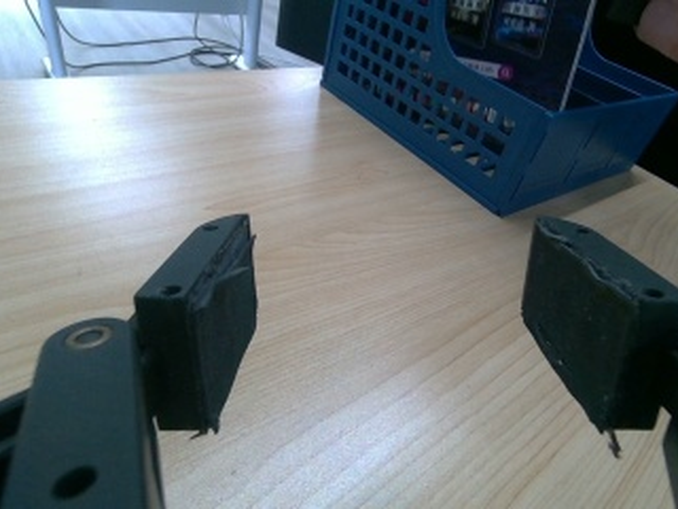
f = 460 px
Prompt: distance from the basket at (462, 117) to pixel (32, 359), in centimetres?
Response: roughly 32.4 centimetres

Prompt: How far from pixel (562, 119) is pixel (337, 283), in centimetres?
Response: roughly 20.3 centimetres

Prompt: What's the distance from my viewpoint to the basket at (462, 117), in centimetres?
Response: roughly 36.7 centimetres

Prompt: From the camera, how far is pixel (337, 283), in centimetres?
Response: roughly 27.0 centimetres

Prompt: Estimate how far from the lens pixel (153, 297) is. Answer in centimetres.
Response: roughly 7.3 centimetres

